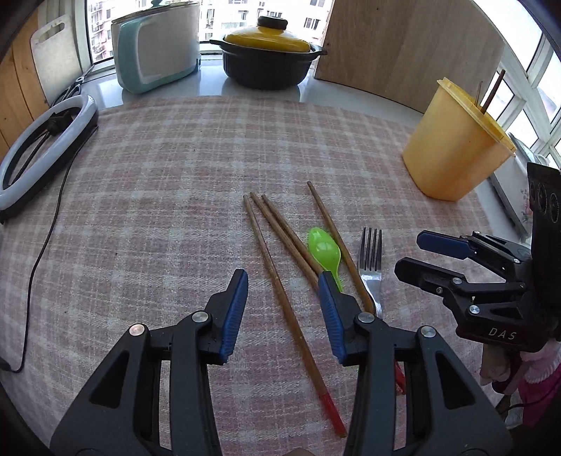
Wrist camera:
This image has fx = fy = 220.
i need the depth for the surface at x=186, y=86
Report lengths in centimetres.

28.4cm

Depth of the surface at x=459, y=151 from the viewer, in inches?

6.8in

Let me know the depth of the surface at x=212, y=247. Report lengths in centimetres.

16.2cm

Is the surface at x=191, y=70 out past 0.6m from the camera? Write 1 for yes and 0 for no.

0

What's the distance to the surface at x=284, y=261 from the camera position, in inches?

6.6in

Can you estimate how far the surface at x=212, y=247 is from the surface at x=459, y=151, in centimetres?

27.6cm

